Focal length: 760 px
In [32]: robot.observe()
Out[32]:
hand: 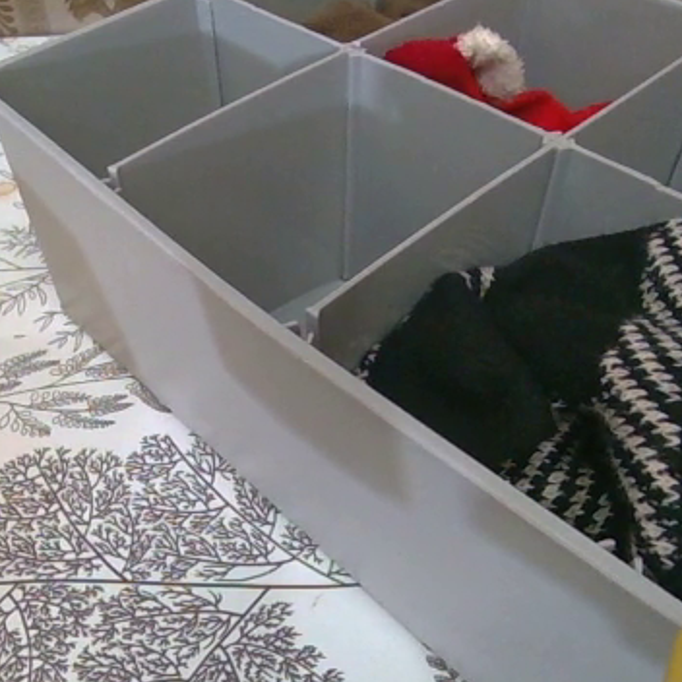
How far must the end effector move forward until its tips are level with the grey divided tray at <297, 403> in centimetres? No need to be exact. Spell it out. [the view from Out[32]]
six centimetres
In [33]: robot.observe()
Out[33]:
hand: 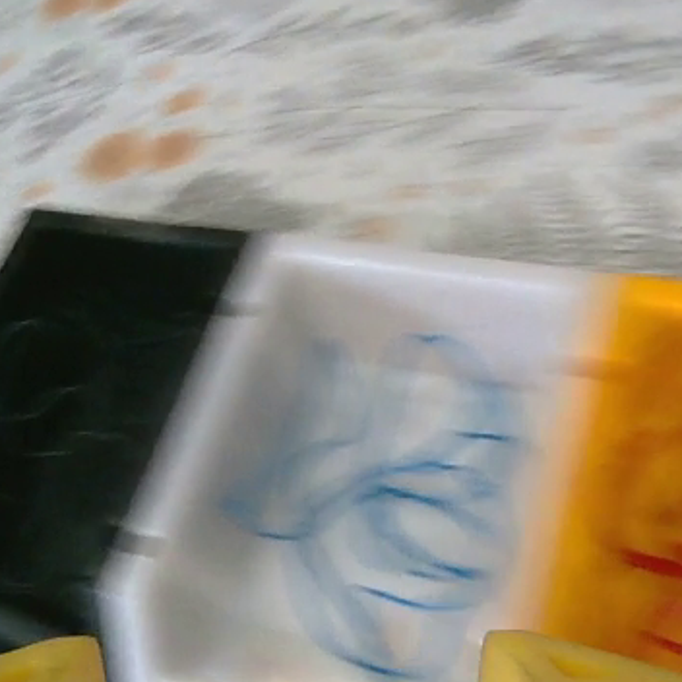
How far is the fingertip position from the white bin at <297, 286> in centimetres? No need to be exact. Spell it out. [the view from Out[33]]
twenty centimetres
